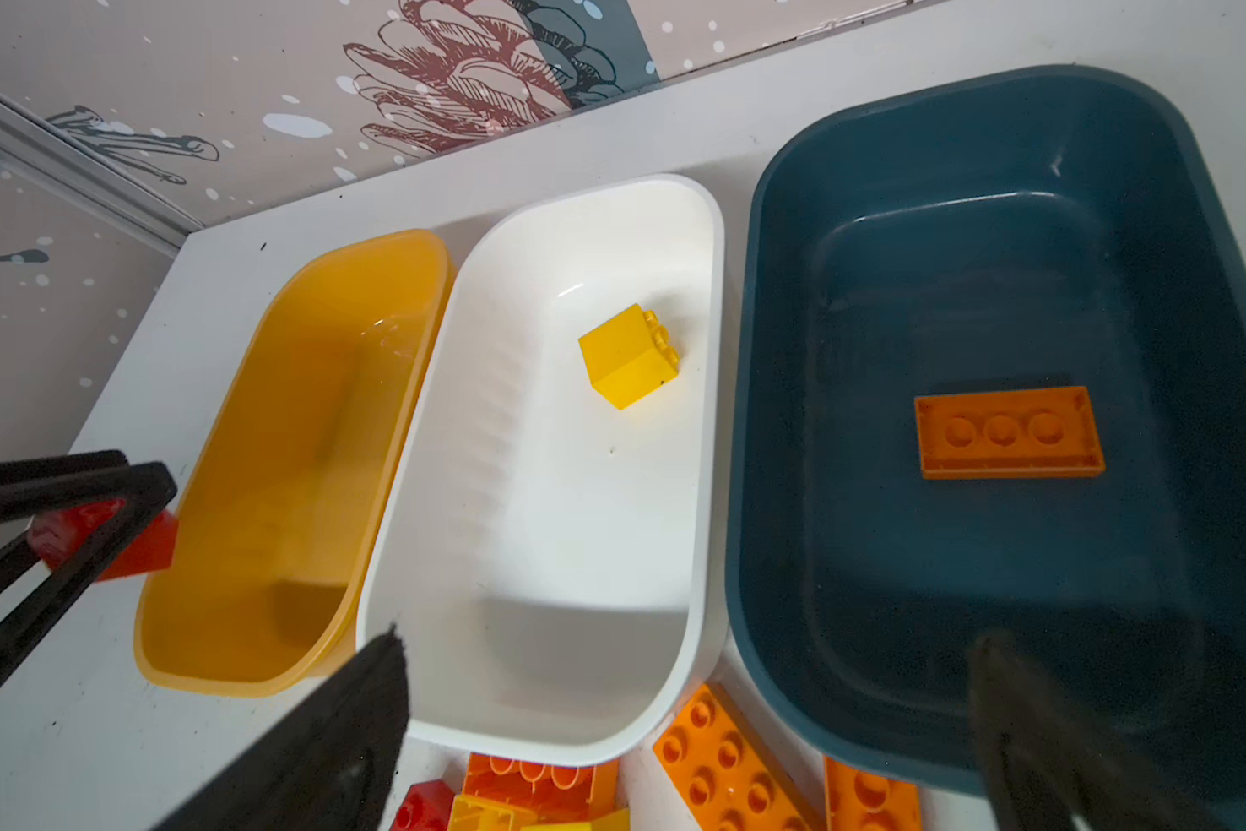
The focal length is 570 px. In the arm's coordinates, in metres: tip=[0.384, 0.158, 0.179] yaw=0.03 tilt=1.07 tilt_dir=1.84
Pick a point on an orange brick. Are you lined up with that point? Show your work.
Orange brick: at (1009, 434)
Where the gripper would land, going straight down: (837, 694)
Offset right in the image ≈ 0.077 m
Offset up in the image ≈ 0.086 m
Image right, in the arm's axes = (cos(yaw), sin(yaw)) = (cos(0.03), sin(0.03)) = (1.000, 0.030)
Image up, in the arm's axes = (-sin(yaw), cos(yaw)) = (-0.030, 1.000)
Move = offset right × image right + offset up × image up = 0.077 × (1.000, 0.030) + 0.086 × (-0.030, 1.000) = (0.074, 0.088) m
New position = tip + move = (0.384, 0.158) + (0.074, 0.088) = (0.458, 0.246) m
Distance to move = √(0.074² + 0.088²) = 0.115 m
Lined up (within 0.02 m)? 0.115 ≥ 0.02, so no
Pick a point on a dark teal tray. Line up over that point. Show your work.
Dark teal tray: at (1020, 260)
Where the gripper would land, going straight down: (837, 694)
Offset right in the image ≈ 0.103 m
Offset up in the image ≈ 0.167 m
Image right, in the arm's axes = (cos(yaw), sin(yaw)) = (cos(0.03), sin(0.03)) = (1.000, 0.030)
Image up, in the arm's axes = (-sin(yaw), cos(yaw)) = (-0.030, 1.000)
Move = offset right × image right + offset up × image up = 0.103 × (1.000, 0.030) + 0.167 × (-0.030, 1.000) = (0.098, 0.170) m
New position = tip + move = (0.384, 0.158) + (0.098, 0.170) = (0.482, 0.328) m
Distance to move = √(0.098² + 0.170²) = 0.196 m
Lined up to begin with (within 0.02 m)? 0.196 ≥ 0.02, so no
